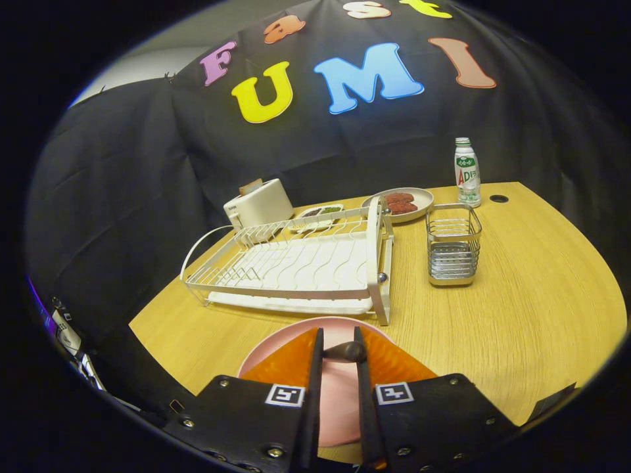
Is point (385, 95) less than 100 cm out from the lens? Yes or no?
Yes.
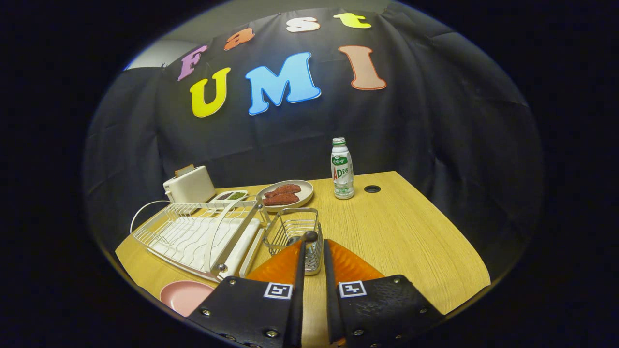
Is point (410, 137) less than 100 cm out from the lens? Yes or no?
Yes.
